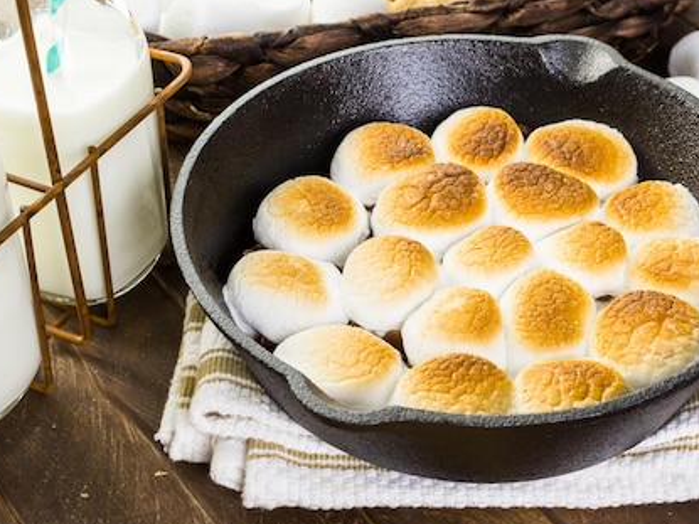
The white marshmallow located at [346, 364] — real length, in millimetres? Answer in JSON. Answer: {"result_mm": 44}
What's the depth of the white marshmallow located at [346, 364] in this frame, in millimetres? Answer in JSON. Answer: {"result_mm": 646}
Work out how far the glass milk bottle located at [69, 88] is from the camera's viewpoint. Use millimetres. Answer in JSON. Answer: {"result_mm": 678}
